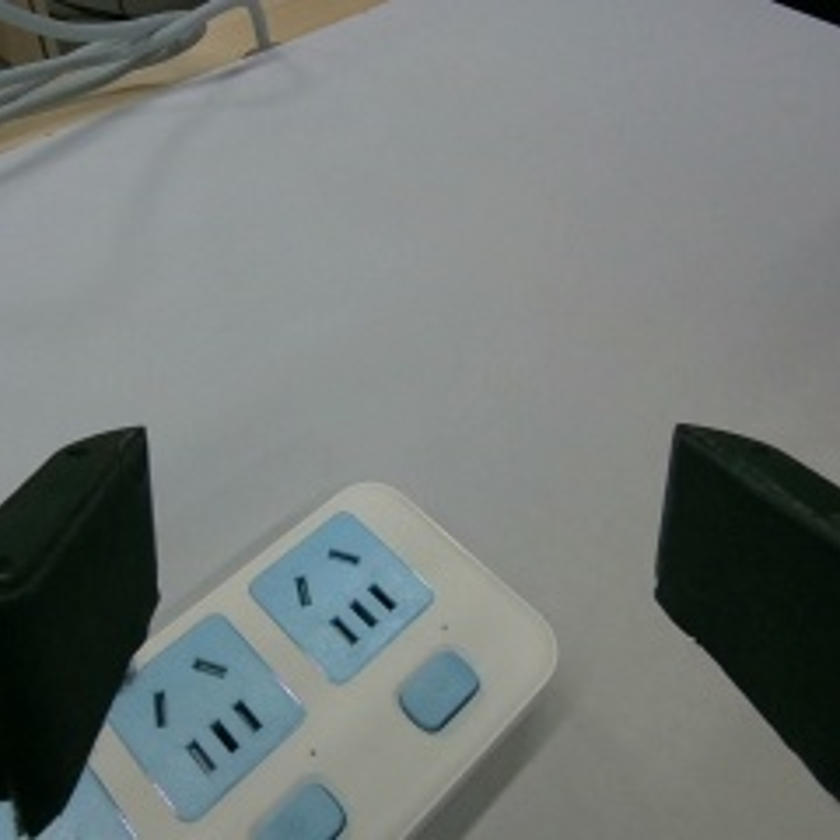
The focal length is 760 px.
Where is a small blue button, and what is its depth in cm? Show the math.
Pixel: (439, 691)
Opposite edges: (410, 718), (464, 663)
Apparent size = √((464 − 410)² + (718 − 663)²) = 77 px
Physical size ≈ 1.8 cm
Distance from the camera = focal length × physical size ÷ apparent size = 760 × 1.8 ÷ 77 = 17.8 cm
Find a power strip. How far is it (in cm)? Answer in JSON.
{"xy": [330, 687], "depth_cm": 17.3}
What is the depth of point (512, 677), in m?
0.176
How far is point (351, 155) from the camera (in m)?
0.356
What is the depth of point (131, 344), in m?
0.278
